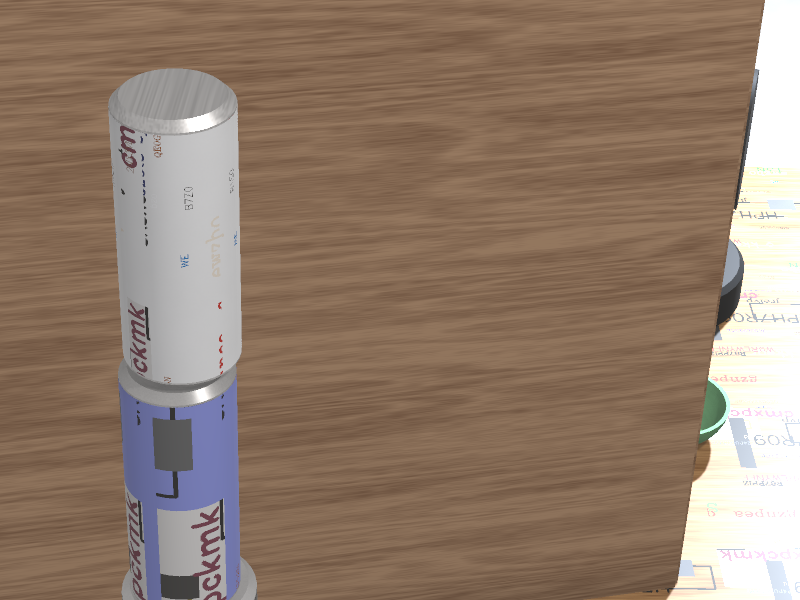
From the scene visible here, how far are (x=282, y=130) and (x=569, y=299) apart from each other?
0.672 ft

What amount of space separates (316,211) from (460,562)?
277mm

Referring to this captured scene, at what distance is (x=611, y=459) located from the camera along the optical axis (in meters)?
1.160

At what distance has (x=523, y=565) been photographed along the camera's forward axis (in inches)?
46.97

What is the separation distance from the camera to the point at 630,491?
1178mm

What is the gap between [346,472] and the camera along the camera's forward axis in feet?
3.673

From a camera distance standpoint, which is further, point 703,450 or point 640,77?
point 703,450

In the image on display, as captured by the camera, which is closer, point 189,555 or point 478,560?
point 189,555

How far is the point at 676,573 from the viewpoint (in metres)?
1.227

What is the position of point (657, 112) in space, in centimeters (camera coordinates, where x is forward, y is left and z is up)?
(102.8, -13.7, 10.0)

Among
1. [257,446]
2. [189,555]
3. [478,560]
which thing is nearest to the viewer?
[189,555]

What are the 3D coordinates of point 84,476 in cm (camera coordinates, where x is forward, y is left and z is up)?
(107.9, 17.6, -9.9)

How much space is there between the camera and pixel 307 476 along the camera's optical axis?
1115mm

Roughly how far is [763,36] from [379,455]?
2.880 m

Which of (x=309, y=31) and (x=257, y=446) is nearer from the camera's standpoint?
(x=309, y=31)

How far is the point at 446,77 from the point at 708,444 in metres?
0.470

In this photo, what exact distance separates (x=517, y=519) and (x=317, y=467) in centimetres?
13.7

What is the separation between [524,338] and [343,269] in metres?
0.121

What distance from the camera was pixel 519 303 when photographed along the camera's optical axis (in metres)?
1.079

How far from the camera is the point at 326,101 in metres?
0.980

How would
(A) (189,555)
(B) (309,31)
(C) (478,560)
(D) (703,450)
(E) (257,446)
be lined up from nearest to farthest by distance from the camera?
(A) (189,555) → (B) (309,31) → (E) (257,446) → (C) (478,560) → (D) (703,450)

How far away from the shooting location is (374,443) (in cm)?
111.2

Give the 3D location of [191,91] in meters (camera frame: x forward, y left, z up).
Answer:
(0.797, 0.086, 0.086)
